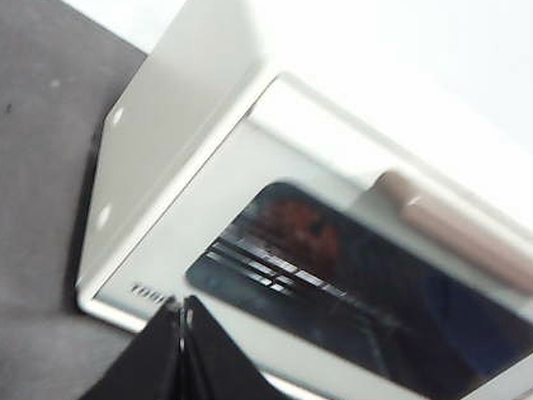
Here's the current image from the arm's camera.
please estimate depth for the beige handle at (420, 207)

26.3 centimetres

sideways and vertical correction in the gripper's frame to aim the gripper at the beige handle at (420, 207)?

10.8 centimetres right, 3.4 centimetres down

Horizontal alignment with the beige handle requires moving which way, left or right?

right

